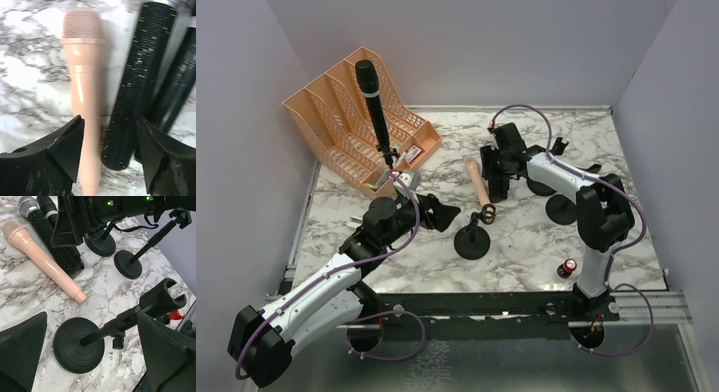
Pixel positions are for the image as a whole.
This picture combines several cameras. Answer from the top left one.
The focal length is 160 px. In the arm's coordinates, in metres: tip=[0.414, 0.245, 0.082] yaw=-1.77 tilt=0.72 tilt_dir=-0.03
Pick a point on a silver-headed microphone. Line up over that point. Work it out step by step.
Silver-headed microphone: pixel (141, 81)
Where the gripper would land: (115, 112)
Error right in the image ≈ 0.029 m
Error up in the image ≈ 0.033 m
Image right, in the arm's axes = (cos(yaw), sin(yaw)) = (cos(-1.77), sin(-1.77)) = (-0.198, -0.980)
Image up, in the arm's axes = (-sin(yaw), cos(yaw)) = (0.980, -0.198)
Move = error right · image right + error up · image up = 0.029 · (-0.198, -0.980) + 0.033 · (0.980, -0.198) = (0.027, -0.035) m
New position = tip + move = (0.414, 0.245) + (0.027, -0.035) = (0.441, 0.210) m
Length of the move = √(0.027² + (-0.035)²) = 0.044 m
Lined up before moving (within 0.02 m)? 0.044 ≥ 0.02, so no
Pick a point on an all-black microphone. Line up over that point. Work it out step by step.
All-black microphone: pixel (188, 61)
Where the gripper would land: (115, 112)
Error right in the image ≈ 0.075 m
Error up in the image ≈ 0.053 m
Image right, in the arm's axes = (cos(yaw), sin(yaw)) = (cos(-1.77), sin(-1.77)) = (-0.198, -0.980)
Image up, in the arm's axes = (-sin(yaw), cos(yaw)) = (0.980, -0.198)
Move = error right · image right + error up · image up = 0.075 · (-0.198, -0.980) + 0.053 · (0.980, -0.198) = (0.037, -0.084) m
New position = tip + move = (0.414, 0.245) + (0.037, -0.084) = (0.451, 0.161) m
Length of the move = √(0.037² + (-0.084)²) = 0.092 m
Lined up before moving (within 0.02 m)? 0.092 ≥ 0.02, so no
